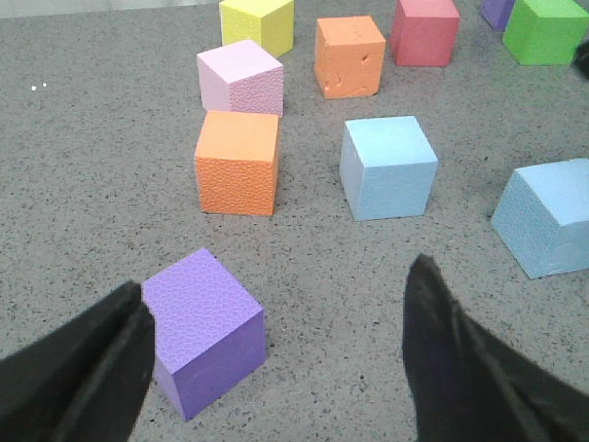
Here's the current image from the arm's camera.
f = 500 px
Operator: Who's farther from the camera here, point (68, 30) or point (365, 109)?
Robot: point (68, 30)
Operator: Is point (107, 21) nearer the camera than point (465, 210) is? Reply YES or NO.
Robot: NO
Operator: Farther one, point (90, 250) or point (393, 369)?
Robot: point (90, 250)
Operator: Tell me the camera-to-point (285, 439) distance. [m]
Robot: 0.292
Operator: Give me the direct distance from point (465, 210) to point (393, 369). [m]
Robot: 0.166
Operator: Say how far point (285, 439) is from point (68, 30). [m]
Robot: 0.565
